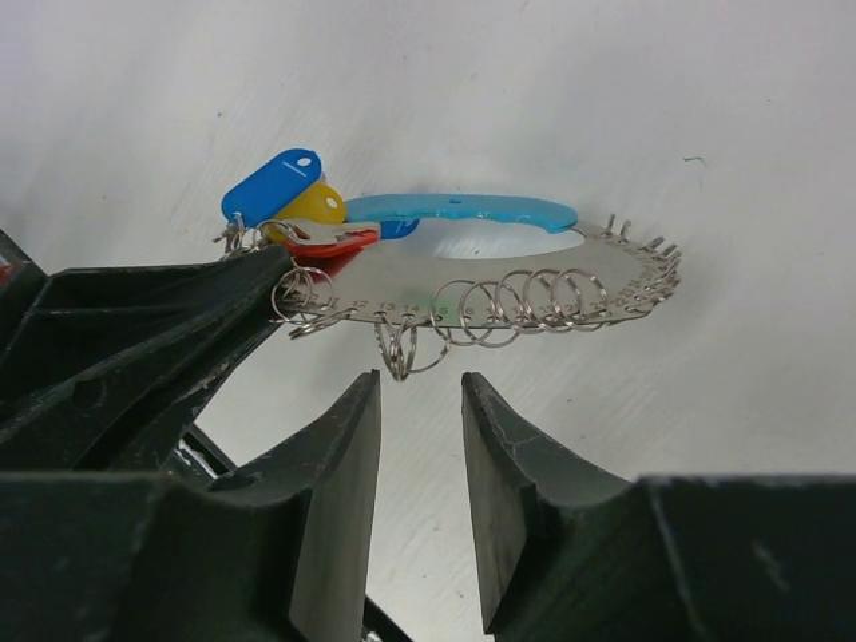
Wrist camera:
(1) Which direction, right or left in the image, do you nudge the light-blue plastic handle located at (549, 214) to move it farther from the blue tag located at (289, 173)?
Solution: Right.
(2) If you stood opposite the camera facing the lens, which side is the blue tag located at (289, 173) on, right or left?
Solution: Right.
